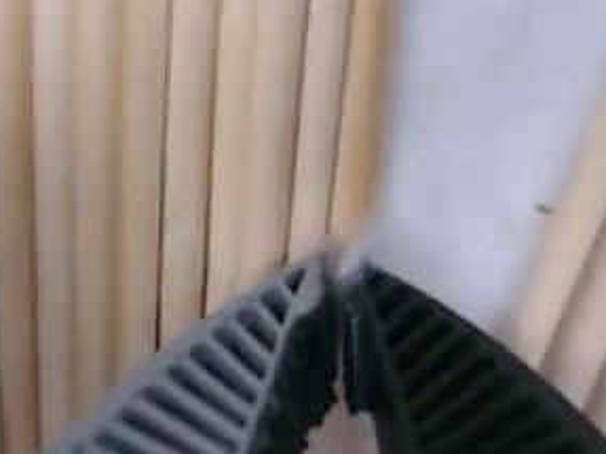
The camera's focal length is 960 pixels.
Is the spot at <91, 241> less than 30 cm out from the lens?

yes

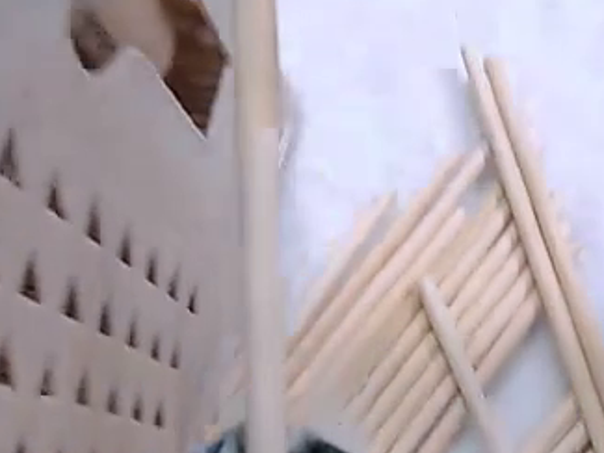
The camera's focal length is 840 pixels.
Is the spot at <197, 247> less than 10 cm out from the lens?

no

